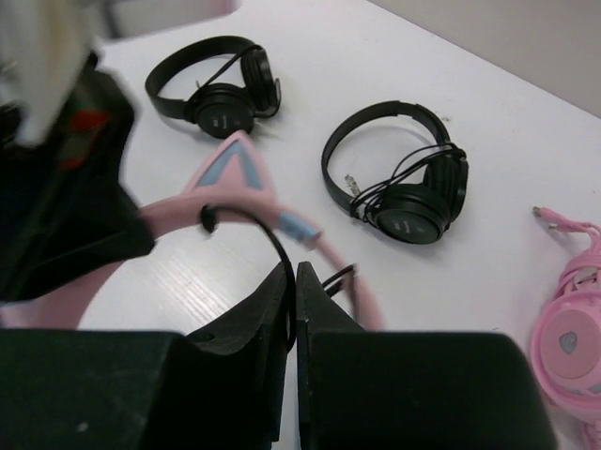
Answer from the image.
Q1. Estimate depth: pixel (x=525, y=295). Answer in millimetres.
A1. The depth is 366 millimetres.

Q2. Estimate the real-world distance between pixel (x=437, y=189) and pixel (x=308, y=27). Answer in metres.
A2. Roughly 0.353 metres in a straight line.

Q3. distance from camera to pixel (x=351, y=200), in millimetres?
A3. Estimated at 378 millimetres.

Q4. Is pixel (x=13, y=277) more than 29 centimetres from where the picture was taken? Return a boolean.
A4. False

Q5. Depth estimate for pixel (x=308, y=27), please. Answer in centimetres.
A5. About 55.3 centimetres.

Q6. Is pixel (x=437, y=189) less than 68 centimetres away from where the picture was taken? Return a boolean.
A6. True

